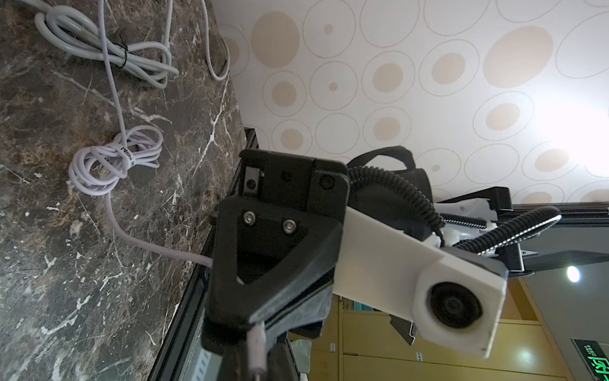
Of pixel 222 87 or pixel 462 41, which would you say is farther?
pixel 462 41

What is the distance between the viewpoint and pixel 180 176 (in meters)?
0.408

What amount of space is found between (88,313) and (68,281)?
37 mm

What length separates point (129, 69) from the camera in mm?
295

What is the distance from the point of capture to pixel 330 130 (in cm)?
75.9

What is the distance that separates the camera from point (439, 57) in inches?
25.64

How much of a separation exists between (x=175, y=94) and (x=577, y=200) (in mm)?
943

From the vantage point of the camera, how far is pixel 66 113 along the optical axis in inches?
9.02

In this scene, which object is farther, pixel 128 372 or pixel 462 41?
pixel 462 41

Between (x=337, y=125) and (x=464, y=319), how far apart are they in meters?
0.636

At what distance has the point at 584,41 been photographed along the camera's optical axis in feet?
2.066

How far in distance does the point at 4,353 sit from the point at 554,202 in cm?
104.9

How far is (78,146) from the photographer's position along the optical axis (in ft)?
0.785

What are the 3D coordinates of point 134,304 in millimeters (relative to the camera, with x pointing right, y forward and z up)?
(-186, 303, -117)

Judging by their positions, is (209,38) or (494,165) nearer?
(209,38)

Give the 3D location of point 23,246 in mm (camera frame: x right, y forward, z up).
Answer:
(-207, 189, -39)

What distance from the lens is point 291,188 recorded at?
171 millimetres
